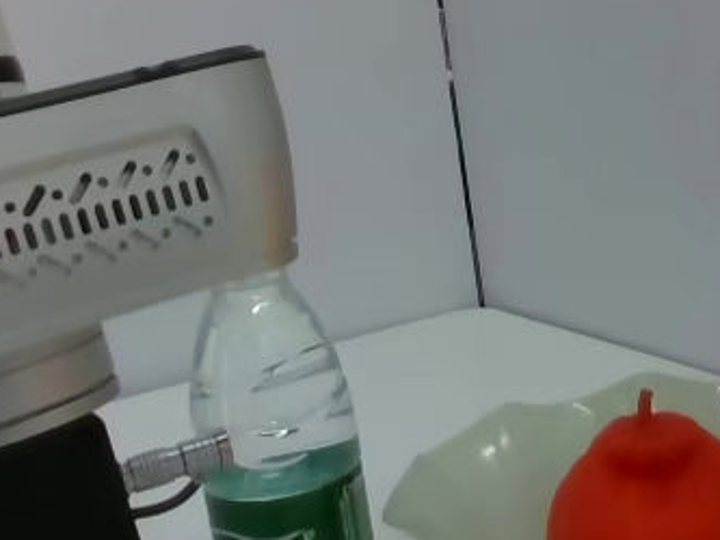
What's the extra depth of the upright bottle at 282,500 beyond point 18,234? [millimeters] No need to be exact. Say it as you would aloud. Two hundred nine millimetres.
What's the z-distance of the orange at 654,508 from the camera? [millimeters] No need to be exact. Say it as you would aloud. Four hundred eighty-two millimetres.
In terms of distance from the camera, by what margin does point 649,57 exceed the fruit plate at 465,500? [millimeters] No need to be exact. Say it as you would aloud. Two hundred fourteen millimetres.
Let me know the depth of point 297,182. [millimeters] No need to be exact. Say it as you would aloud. Nine hundred fifty-four millimetres.
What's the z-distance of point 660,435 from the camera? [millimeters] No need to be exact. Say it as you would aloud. Four hundred ninety-seven millimetres.
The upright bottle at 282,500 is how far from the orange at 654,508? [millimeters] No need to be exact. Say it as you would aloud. One hundred thirty-eight millimetres.
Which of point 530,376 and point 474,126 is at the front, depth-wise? Point 530,376.
